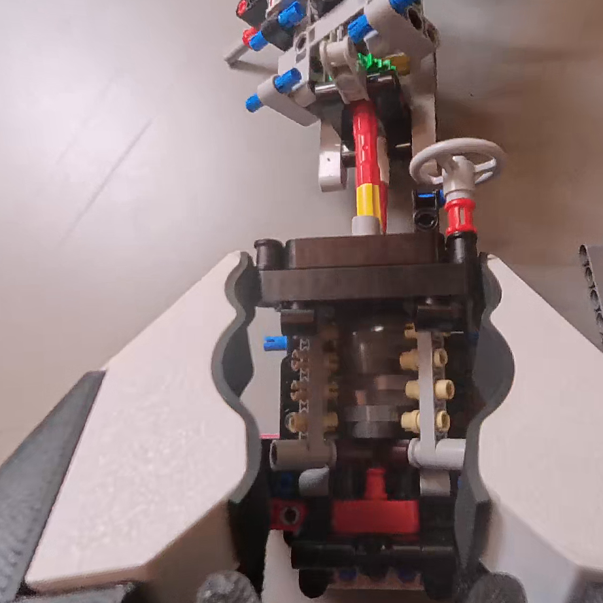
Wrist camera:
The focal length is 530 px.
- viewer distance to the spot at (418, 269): 0.121 meters
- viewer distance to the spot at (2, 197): 0.223 meters
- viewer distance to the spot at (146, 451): 0.080 meters
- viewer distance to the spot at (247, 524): 0.073 meters
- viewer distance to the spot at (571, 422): 0.077 meters
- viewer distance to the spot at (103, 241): 0.209 meters
